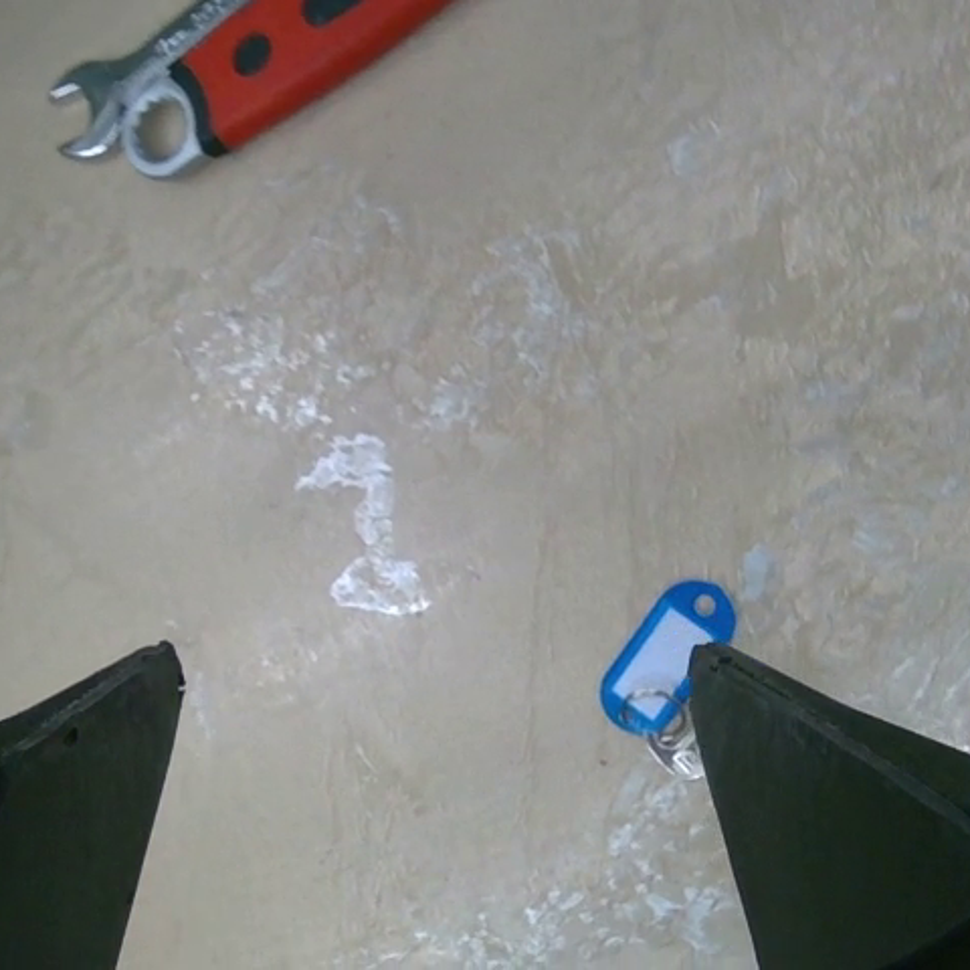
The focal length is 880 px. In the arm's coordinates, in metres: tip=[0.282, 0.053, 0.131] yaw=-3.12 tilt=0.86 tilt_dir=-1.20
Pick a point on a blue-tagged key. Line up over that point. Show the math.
Blue-tagged key: pixel (647, 686)
Going straight down, the gripper lands at: (584, 639)
Gap right in the picture ≈ 0.018 m
Gap up in the picture ≈ -0.012 m
Picture right, in the arm's axes = (cos(yaw), sin(yaw)) = (cos(-3.12), sin(-3.12)) = (-1.000, -0.022)
Picture up, in the arm's axes = (-sin(yaw), cos(yaw)) = (0.022, -1.000)
Move = gap right · picture right + gap up · picture up = 0.018 · (-1.000, -0.022) + (-0.012) · (0.022, -1.000) = (-0.018, 0.012) m
Target = tip + move = (0.282, 0.053) + (-0.018, 0.012) = (0.264, 0.065) m
Length of the move = √((-0.018)² + 0.012²) = 0.022 m
Lined up before moving (within 0.02 m)? 0.022 ≥ 0.02, so no
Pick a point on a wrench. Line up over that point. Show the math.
Wrench: pixel (106, 81)
Going straight down, the gripper lands at: (584, 639)
Gap right in the picture ≈ -0.156 m
Gap up in the picture ≈ 0.187 m
Picture right, in the arm's axes = (cos(yaw), sin(yaw)) = (cos(-3.12), sin(-3.12)) = (-1.000, -0.022)
Picture up, in the arm's axes = (-sin(yaw), cos(yaw)) = (0.022, -1.000)
Move = gap right · picture right + gap up · picture up = -0.156 · (-1.000, -0.022) + 0.187 · (0.022, -1.000) = (0.160, -0.184) m
Target = tip + move = (0.282, 0.053) + (0.160, -0.184) = (0.442, -0.131) m
Length of the move = √(0.160² + (-0.184)²) = 0.244 m
Lined up before moving (within 0.02 m)? 0.244 ≥ 0.02, so no
